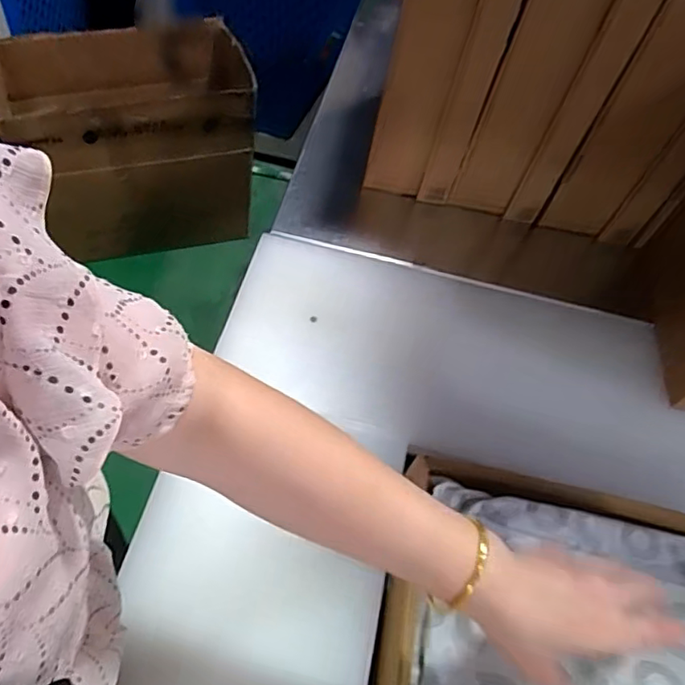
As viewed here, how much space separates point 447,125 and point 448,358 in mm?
295

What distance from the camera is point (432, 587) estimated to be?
35.4cm

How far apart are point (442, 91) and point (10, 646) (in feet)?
2.379

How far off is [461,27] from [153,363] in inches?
22.91

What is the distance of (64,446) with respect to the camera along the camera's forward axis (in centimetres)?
22.0

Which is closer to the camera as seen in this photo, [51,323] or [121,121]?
[51,323]

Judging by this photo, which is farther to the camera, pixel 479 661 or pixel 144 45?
pixel 144 45

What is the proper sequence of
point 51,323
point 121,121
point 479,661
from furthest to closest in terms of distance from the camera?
point 121,121, point 479,661, point 51,323

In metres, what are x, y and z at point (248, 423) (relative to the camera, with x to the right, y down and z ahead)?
(-0.055, 0.046, 0.321)

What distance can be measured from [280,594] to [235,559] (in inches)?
1.97

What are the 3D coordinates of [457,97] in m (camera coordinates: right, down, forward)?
(0.130, -0.294, 0.743)

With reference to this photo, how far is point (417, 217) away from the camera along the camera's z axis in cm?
84.5

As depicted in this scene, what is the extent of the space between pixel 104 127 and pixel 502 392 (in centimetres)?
105.6

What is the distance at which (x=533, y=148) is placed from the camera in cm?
76.2

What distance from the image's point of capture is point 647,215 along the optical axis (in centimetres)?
80.5

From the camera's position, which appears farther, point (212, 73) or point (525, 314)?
point (212, 73)

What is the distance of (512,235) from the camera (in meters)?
0.849

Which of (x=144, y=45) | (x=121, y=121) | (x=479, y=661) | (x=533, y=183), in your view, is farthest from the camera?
(x=144, y=45)

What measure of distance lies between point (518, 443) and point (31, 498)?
0.601 meters

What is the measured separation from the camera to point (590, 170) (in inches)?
31.44

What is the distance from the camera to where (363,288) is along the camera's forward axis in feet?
2.482

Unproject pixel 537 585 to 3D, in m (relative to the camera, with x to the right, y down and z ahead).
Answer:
(0.115, 0.150, 0.373)

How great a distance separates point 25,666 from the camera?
227 millimetres
